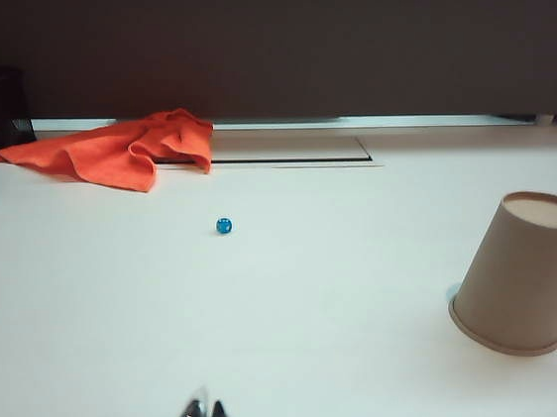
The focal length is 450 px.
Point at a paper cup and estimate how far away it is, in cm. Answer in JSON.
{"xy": [502, 306], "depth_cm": 29.7}
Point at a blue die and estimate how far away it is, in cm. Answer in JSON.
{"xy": [223, 225], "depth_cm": 43.2}
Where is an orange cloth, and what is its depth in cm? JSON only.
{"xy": [113, 156], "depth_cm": 57.3}
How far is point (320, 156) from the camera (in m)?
0.606
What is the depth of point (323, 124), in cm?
72.9
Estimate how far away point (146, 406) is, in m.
0.266
